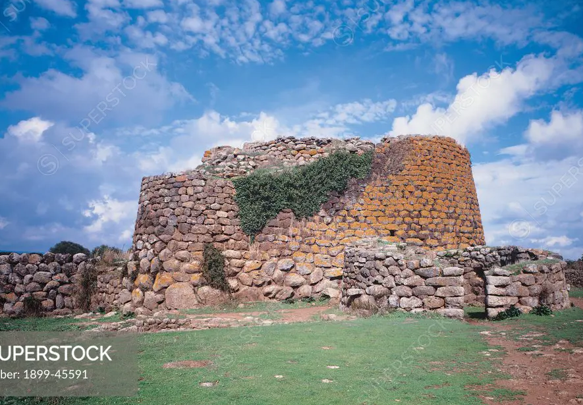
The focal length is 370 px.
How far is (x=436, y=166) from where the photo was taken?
15283mm

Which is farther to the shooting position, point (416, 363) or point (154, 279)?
point (154, 279)

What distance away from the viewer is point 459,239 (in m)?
15.1

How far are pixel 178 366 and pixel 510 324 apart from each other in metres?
6.28

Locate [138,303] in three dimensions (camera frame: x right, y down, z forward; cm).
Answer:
(-489, 321, 1144)

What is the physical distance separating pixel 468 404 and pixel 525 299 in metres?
5.59

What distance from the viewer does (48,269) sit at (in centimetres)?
1076

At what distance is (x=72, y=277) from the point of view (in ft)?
36.3

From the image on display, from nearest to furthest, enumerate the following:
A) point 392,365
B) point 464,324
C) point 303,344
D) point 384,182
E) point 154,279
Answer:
point 392,365
point 303,344
point 464,324
point 154,279
point 384,182

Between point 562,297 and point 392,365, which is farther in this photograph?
point 562,297

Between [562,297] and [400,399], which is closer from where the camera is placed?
[400,399]

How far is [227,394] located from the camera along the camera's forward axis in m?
3.95

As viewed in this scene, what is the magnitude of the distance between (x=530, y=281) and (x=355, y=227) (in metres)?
6.54

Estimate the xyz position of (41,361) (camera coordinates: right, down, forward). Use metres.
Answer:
(-3.67, 2.33, 5.20)

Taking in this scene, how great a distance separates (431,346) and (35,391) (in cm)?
548

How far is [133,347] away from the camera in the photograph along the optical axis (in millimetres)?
6125

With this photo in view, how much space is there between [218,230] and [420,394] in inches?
379

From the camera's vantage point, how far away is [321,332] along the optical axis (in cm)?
719

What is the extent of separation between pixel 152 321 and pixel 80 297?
4466mm

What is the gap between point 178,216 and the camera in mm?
12344

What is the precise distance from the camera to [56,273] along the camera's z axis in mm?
10858

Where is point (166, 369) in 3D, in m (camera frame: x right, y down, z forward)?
(-1.69, 2.27, 4.88)

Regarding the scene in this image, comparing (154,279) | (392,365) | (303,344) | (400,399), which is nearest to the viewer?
(400,399)
